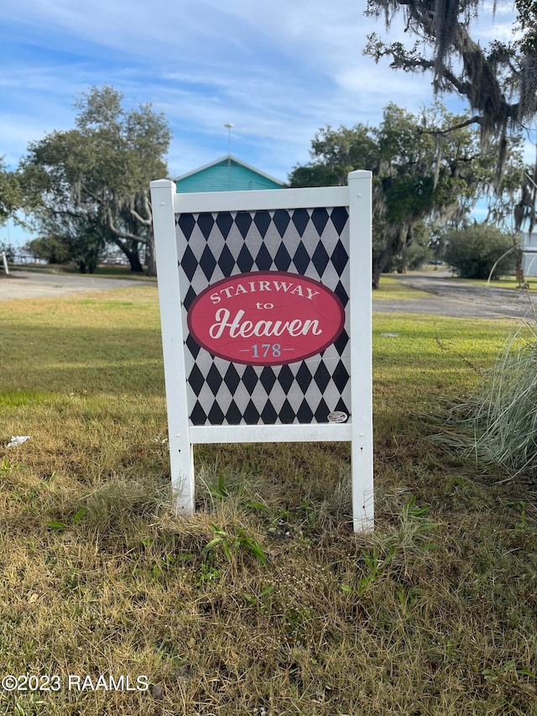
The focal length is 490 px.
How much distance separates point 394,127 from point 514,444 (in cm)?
1985

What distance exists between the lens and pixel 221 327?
2355 mm

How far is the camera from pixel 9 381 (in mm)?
5012

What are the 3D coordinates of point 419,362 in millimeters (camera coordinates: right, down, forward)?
(1820, 51, 5898)

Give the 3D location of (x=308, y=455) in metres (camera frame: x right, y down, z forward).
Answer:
(0.26, 0.65, 3.24)

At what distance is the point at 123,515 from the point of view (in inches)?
95.0

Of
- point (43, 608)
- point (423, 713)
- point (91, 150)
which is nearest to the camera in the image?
point (423, 713)

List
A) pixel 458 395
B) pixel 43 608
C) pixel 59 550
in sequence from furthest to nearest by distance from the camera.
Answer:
1. pixel 458 395
2. pixel 59 550
3. pixel 43 608

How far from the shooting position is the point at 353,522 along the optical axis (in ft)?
7.86

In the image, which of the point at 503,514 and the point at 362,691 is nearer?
the point at 362,691

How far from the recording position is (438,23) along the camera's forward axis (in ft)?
28.3

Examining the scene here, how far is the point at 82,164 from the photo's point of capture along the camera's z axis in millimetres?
26359

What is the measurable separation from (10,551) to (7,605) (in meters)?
0.36

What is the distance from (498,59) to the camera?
9438 millimetres

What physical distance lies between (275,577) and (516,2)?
9.35m

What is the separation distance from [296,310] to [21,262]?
39.7 metres

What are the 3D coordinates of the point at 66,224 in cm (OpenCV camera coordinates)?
(-1408, -931, 3406)

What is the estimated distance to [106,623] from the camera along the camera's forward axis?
1805 mm

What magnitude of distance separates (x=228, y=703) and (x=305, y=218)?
74.7 inches

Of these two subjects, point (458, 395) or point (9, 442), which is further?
point (458, 395)

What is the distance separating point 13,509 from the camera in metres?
2.54

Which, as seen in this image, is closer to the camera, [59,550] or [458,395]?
[59,550]

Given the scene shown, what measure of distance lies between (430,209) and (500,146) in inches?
339
